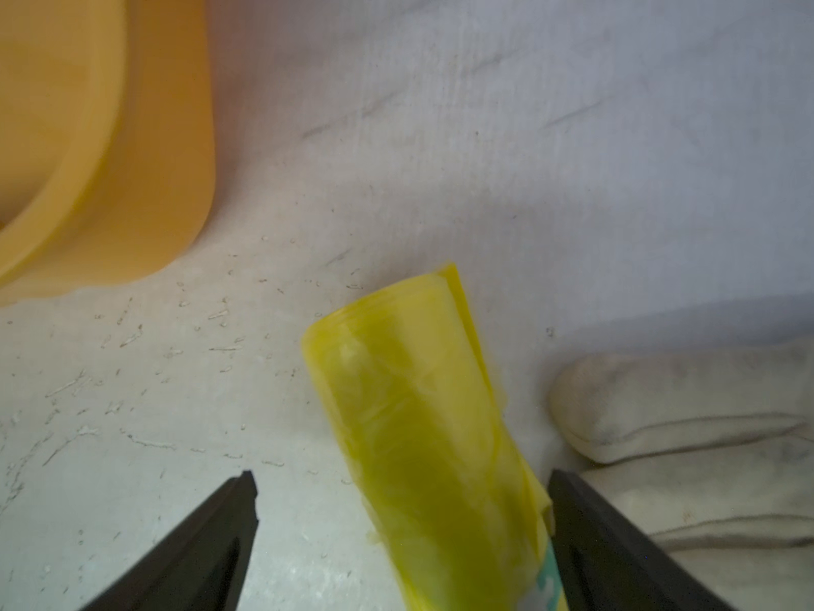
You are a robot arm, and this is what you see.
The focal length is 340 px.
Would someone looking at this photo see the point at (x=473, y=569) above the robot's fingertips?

no

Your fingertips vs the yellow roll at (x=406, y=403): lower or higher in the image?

lower

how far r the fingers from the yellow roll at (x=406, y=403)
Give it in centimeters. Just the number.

2.4

